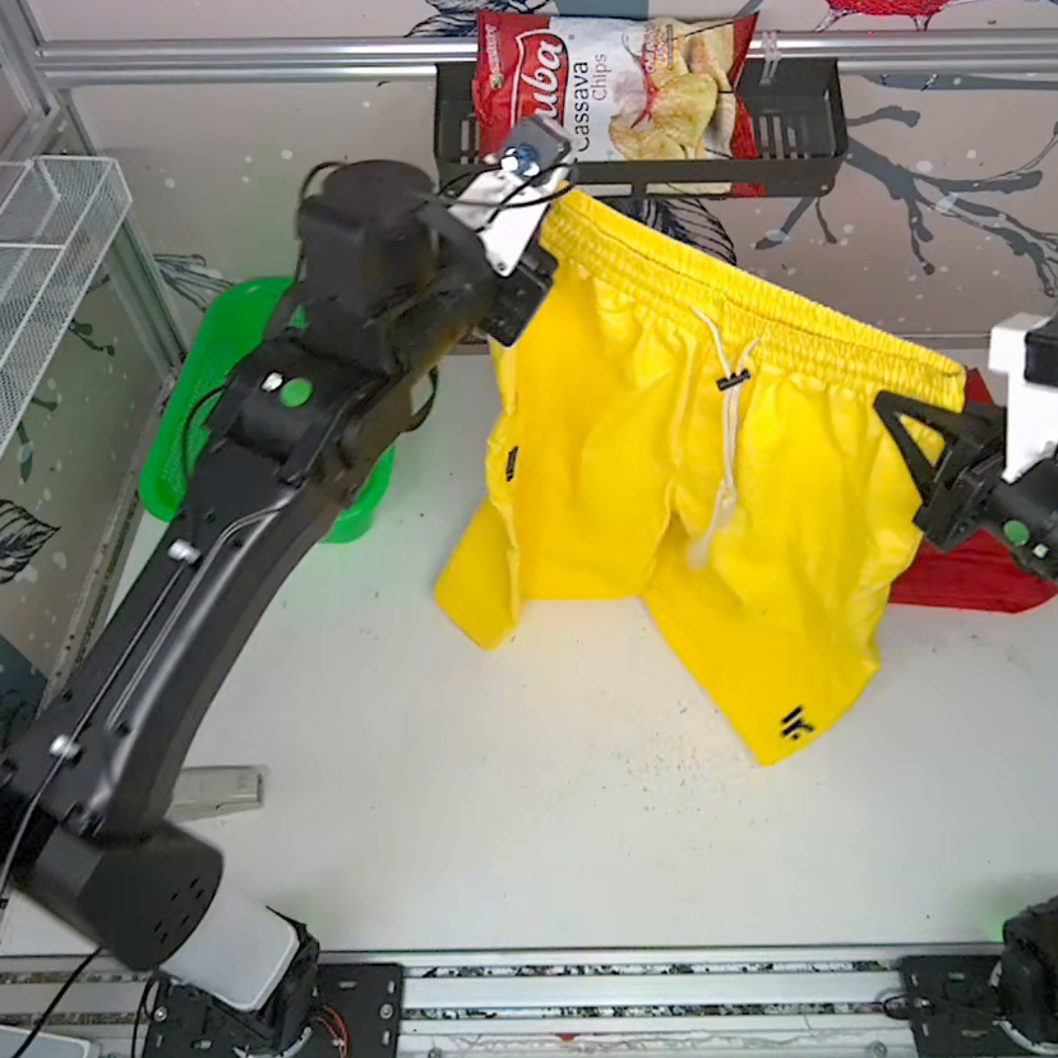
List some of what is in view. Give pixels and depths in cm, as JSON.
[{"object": "white wire mesh basket", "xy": [50, 221], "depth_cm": 92.9}]
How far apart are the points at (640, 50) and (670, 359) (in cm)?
33.9
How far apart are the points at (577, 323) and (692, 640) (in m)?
0.386
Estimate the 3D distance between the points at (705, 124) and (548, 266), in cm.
38.6
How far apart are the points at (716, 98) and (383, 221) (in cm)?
53.3
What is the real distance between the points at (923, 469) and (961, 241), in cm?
66.4
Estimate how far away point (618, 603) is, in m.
0.992
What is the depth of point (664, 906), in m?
0.810
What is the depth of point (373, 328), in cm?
48.0
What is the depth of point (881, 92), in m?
0.997
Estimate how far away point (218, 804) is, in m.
0.841
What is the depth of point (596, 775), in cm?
88.8
